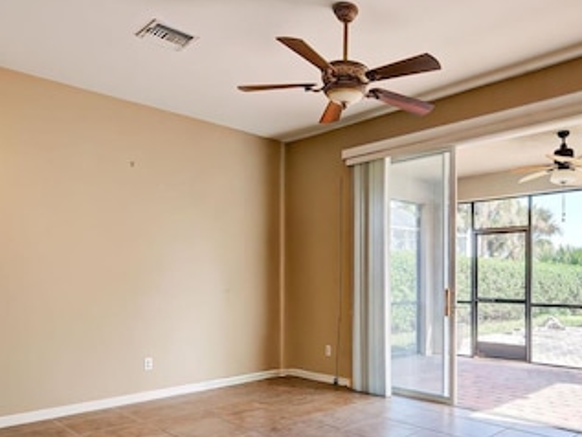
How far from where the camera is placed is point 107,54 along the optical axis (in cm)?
436

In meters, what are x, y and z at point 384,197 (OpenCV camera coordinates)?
(1.01, -0.21, 5.14)

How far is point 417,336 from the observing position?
4875 millimetres

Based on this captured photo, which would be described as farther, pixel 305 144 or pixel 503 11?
pixel 305 144

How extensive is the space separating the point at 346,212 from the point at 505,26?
2.70 meters

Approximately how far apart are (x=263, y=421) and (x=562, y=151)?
13.8 feet

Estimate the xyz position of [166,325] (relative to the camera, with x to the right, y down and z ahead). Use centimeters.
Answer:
(-126, 115, 538)

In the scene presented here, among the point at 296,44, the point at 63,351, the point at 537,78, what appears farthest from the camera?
the point at 63,351

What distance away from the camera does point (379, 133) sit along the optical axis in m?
5.32

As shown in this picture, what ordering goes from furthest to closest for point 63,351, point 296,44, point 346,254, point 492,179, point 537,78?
point 492,179
point 346,254
point 63,351
point 537,78
point 296,44

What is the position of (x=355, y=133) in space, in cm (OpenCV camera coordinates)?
(76, -93, 562)

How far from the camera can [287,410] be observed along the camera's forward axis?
14.9 feet

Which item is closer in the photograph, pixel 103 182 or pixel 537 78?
pixel 537 78

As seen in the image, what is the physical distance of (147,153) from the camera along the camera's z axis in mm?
5476

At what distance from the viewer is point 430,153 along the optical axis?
15.8ft

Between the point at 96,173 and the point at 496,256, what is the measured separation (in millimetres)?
5645

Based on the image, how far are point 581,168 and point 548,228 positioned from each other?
1890 mm

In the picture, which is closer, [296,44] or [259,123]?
[296,44]

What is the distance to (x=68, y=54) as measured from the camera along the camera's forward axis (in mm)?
4418

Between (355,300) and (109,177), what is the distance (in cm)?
272

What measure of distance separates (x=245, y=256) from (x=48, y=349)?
7.32ft

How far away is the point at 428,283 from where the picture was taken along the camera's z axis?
482cm

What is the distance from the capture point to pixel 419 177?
198 inches
